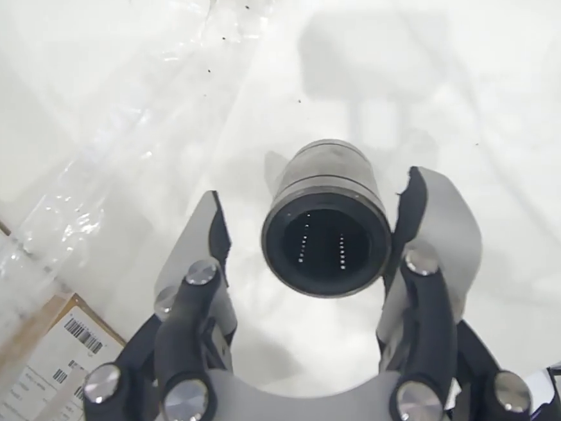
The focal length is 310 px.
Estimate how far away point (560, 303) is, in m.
0.199
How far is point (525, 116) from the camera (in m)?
0.154
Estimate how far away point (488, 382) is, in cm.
7.0
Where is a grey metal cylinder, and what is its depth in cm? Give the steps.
Location: (326, 232)
Endpoints: (260, 240), (382, 203)
Apparent size = sqrt((382 - 260)^2 + (240 - 203)^2) = 127 px
Real size: about 4.7 cm
Depth = focal length * real size / apparent size = 310 * 4.7 / 127 = 11.5 cm
